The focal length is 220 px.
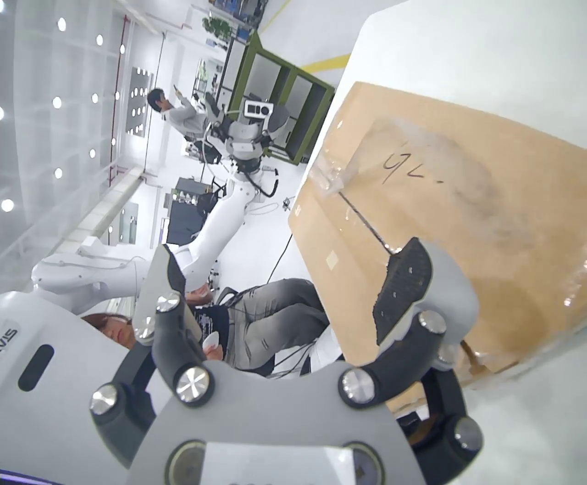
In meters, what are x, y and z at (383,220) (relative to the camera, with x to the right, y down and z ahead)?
(0.093, -0.015, 0.208)

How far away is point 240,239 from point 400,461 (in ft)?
11.806

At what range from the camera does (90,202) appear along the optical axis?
18.188 ft

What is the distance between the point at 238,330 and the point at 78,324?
791 mm

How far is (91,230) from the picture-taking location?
522.4cm

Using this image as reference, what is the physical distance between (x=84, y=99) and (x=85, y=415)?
6.900 m

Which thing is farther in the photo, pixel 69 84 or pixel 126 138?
pixel 126 138

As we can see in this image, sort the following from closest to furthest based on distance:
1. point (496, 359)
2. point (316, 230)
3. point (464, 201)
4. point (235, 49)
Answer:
1. point (496, 359)
2. point (464, 201)
3. point (316, 230)
4. point (235, 49)

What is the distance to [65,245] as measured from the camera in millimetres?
4855

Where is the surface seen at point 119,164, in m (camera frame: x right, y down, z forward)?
(-4.593, -1.966, 5.836)

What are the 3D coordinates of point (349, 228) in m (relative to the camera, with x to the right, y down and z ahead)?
(0.072, -0.008, 0.252)

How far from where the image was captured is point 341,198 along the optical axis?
0.883ft

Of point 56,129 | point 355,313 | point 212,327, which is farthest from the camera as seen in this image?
point 56,129

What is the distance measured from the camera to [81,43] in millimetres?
4021

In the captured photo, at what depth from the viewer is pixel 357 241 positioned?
237 millimetres

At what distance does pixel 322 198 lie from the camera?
1.023ft

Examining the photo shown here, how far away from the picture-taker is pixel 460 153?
15.3cm

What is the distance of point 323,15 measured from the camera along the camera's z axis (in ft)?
7.336

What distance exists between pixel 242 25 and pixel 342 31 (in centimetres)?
435.5

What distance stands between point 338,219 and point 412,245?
0.186m

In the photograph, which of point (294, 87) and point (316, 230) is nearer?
point (316, 230)

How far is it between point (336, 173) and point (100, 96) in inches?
291.29
